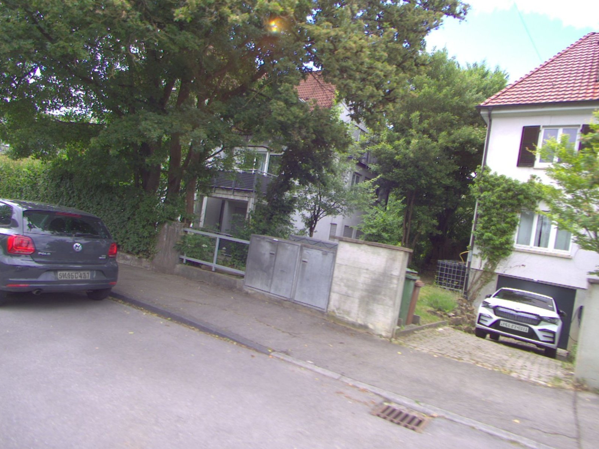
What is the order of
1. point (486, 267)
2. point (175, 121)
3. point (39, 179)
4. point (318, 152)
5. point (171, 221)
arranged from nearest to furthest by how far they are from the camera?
point (175, 121), point (171, 221), point (318, 152), point (39, 179), point (486, 267)

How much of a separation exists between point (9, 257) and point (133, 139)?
319 cm

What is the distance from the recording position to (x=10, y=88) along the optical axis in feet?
29.1

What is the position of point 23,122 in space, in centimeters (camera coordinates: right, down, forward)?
(-718, -256, 1005)

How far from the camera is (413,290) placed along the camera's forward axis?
6.93m

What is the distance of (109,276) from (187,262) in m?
3.16

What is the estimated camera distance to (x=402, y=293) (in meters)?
5.97

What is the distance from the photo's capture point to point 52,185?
38.0ft

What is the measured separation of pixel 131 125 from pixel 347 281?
5183 millimetres

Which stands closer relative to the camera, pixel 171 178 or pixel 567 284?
pixel 171 178

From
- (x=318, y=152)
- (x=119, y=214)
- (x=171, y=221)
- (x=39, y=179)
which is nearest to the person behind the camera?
(x=171, y=221)

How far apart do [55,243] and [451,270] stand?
13860 millimetres

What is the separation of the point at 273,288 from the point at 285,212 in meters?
3.90

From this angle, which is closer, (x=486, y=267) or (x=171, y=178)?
(x=171, y=178)

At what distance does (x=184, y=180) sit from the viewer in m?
9.14

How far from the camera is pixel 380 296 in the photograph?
19.8ft

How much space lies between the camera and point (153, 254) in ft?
30.5

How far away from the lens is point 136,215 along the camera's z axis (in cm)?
939

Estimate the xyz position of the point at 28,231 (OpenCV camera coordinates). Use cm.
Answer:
(-361, 9, 510)

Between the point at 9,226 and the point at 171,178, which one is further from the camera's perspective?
the point at 171,178

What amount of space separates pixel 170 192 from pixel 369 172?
1195 centimetres

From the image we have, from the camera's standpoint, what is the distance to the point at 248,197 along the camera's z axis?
16076mm

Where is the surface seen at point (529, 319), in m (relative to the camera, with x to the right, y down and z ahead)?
(5.44, 2.15, 8.41)
